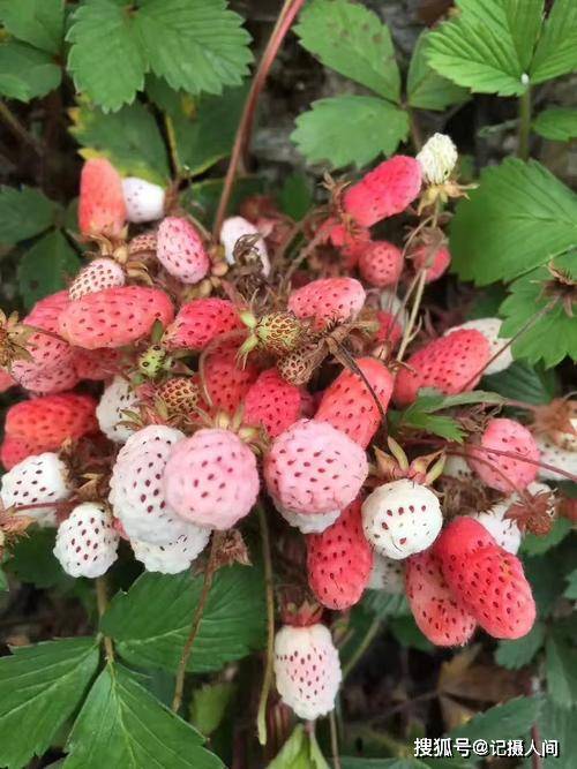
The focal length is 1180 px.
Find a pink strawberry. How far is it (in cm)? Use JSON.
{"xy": [486, 579], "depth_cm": 20.4}
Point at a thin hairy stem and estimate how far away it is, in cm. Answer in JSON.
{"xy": [270, 628], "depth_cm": 22.5}
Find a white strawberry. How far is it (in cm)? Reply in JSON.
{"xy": [145, 487], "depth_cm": 19.6}
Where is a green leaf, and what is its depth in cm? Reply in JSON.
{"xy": [171, 615], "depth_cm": 22.9}
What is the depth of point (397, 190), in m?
0.23
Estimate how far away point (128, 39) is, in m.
0.25
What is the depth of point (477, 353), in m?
0.23
